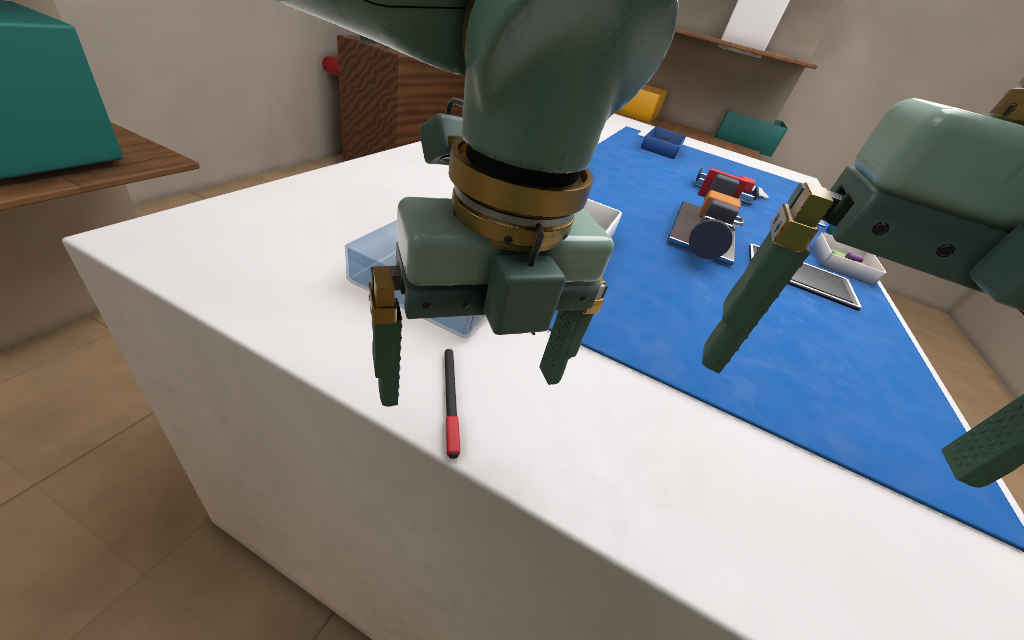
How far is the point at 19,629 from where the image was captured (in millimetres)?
725

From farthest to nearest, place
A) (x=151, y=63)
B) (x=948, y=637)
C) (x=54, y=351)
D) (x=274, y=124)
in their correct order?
(x=274, y=124) > (x=151, y=63) > (x=54, y=351) > (x=948, y=637)

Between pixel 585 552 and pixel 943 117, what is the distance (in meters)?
0.330

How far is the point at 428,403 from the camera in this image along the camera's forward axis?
399 mm

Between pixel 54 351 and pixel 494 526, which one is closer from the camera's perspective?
pixel 494 526

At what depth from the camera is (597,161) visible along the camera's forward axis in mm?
1167

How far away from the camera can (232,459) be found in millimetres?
612

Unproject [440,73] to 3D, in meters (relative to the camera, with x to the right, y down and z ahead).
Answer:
(-0.413, -1.422, 2.349)

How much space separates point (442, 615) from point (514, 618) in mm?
156

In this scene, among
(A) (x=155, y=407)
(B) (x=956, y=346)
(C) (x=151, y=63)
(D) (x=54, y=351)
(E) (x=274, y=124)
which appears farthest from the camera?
(B) (x=956, y=346)

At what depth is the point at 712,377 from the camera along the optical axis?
0.512m

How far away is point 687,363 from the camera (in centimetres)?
52.4

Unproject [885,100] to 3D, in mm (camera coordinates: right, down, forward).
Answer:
(2160, -1269, 2355)

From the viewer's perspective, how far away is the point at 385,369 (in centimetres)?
24.2

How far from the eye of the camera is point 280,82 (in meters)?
2.130

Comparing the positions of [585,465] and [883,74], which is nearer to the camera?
[585,465]

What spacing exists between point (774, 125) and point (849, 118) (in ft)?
1.921

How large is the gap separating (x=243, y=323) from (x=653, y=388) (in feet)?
1.512

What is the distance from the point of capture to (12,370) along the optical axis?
3.579 feet

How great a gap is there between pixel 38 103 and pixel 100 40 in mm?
1067

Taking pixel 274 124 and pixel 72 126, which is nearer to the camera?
pixel 72 126

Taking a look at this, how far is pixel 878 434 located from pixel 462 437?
504 mm

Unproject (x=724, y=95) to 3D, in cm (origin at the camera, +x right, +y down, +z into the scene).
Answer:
(126.3, -133.4, 242.0)
